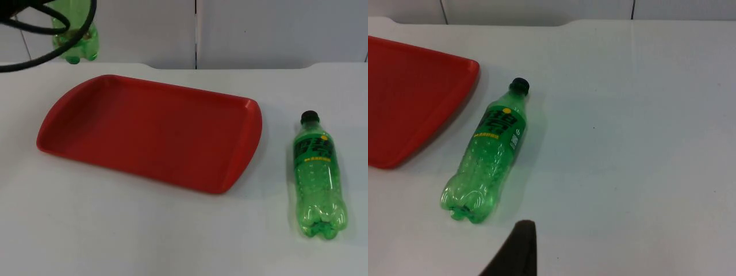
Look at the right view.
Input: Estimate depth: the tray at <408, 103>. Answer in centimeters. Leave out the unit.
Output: 58
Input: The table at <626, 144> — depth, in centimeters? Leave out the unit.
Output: 51
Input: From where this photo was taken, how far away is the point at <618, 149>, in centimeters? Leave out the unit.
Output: 50
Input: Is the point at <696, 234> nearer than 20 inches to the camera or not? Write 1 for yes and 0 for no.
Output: 1
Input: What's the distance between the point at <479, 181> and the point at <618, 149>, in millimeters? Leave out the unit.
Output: 202
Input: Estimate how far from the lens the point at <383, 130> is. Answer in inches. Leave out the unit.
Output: 21
